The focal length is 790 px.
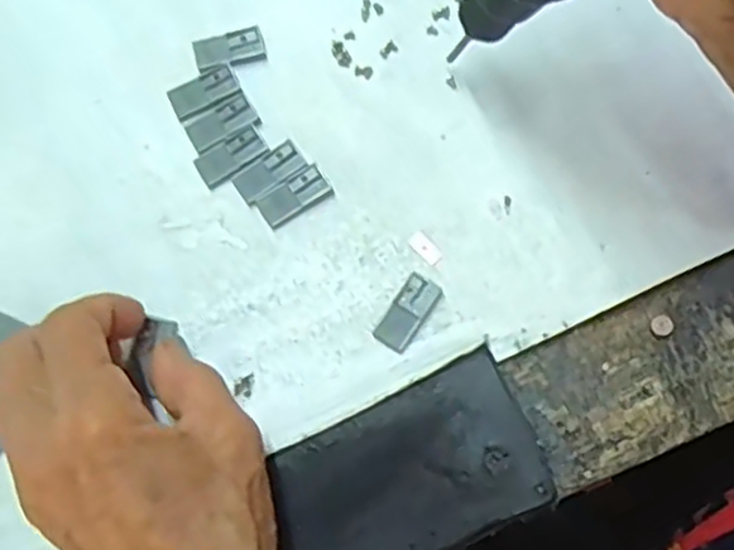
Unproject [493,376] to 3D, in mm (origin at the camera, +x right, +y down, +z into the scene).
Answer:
(43, 35, 270)

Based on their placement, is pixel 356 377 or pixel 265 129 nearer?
pixel 356 377

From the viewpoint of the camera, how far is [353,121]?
0.304 meters

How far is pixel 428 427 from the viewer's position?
26.7 centimetres

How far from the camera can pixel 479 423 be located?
0.874ft

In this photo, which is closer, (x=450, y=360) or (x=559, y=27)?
(x=450, y=360)

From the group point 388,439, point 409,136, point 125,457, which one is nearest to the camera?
point 125,457

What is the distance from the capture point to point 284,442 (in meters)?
0.262

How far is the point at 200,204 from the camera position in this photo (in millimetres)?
300

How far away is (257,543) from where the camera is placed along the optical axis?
0.727 feet

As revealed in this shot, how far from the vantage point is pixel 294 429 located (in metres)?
0.264

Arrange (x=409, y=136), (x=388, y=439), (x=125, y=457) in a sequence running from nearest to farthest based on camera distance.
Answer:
(x=125, y=457) < (x=388, y=439) < (x=409, y=136)

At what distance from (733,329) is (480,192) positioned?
0.340 ft

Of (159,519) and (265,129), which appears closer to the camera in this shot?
(159,519)

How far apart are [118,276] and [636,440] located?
19.6cm

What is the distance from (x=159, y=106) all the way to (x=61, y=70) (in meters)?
0.046

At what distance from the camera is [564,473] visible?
0.892ft

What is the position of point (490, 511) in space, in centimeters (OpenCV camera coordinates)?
(4.1, 7.8, 25.9)

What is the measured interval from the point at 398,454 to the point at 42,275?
147mm

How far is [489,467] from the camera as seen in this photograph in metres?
0.262

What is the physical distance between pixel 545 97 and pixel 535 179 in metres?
0.035

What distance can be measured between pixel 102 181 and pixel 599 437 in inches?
8.21

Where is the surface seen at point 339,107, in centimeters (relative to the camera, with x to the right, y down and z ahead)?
(-1.1, -6.5, 30.7)
